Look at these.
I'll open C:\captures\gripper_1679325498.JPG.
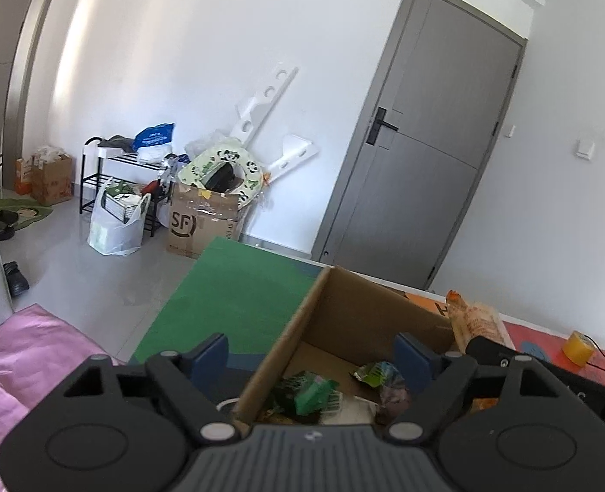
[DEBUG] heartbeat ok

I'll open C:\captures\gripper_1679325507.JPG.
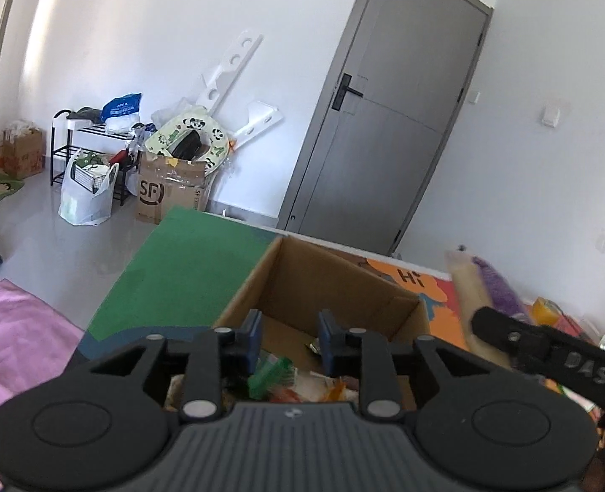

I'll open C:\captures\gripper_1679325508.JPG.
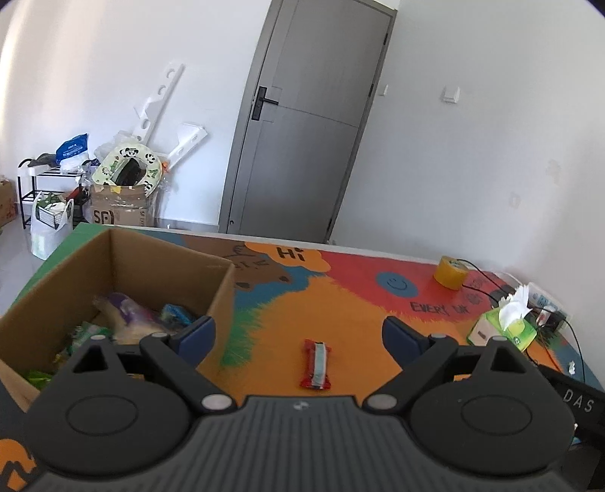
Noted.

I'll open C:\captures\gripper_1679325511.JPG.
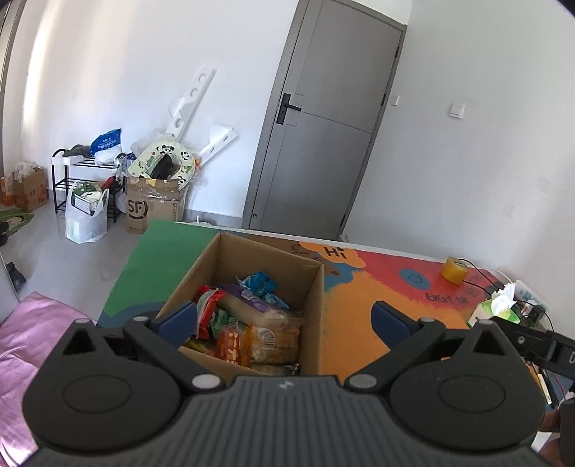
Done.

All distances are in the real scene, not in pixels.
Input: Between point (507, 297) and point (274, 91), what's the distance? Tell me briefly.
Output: My estimate is 176.2 cm.
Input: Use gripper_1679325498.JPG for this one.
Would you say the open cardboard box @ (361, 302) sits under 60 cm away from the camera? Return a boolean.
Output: True
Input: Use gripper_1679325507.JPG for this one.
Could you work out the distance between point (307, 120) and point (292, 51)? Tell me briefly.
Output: The distance is about 41.9 cm.
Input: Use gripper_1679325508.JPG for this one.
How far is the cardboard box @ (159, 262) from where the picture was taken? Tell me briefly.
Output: That's 26.7 cm.
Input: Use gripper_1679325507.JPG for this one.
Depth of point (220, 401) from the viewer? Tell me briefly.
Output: Its depth is about 6.2 cm.
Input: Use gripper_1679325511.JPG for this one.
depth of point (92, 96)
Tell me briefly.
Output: 137.3 cm.
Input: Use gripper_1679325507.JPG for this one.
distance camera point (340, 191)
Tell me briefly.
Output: Close to 195.3 cm.
